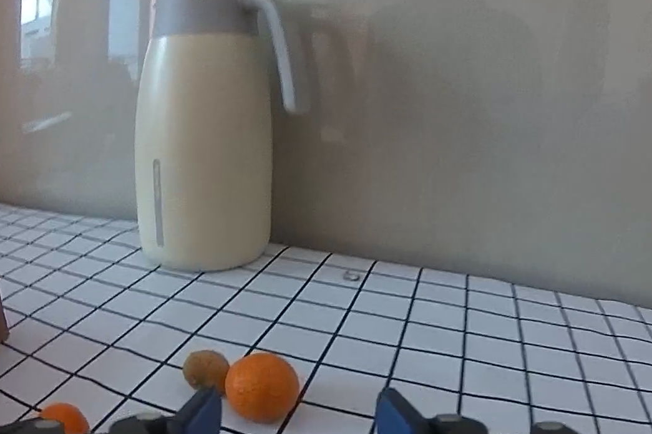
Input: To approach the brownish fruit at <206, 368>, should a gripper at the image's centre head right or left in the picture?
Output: Left.
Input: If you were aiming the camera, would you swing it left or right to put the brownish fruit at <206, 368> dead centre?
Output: Left.
